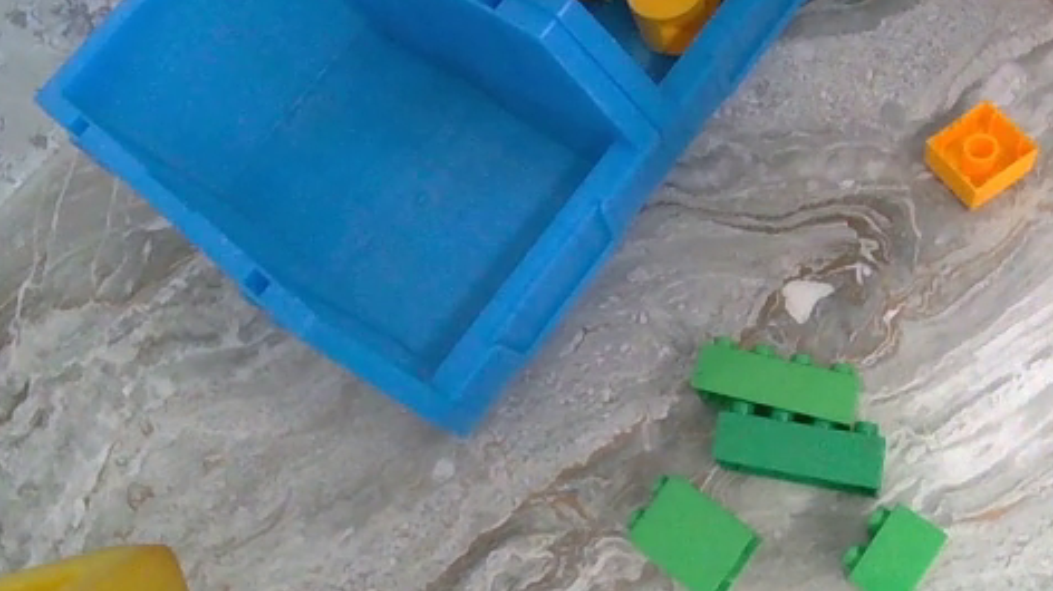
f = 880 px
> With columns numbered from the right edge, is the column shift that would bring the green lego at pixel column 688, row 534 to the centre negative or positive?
positive
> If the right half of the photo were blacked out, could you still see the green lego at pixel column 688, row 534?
no
